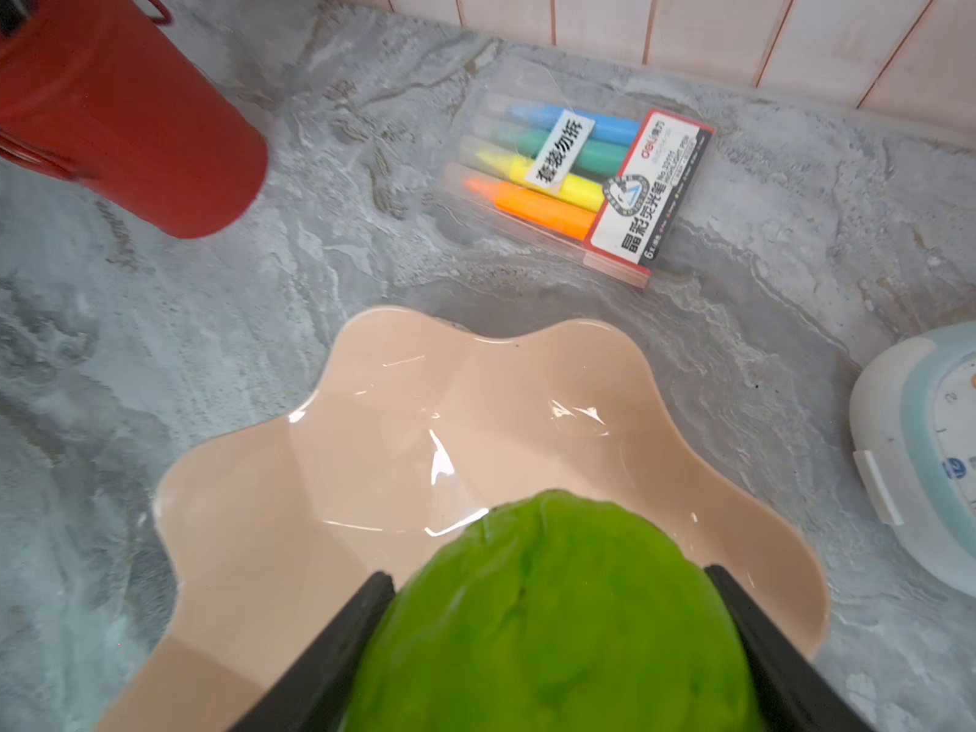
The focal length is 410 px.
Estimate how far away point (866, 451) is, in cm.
17.6
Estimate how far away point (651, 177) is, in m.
0.224
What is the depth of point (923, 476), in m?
0.160
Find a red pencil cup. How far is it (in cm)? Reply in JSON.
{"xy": [101, 110], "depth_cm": 19.7}
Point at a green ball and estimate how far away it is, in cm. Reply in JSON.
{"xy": [561, 623], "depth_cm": 6.3}
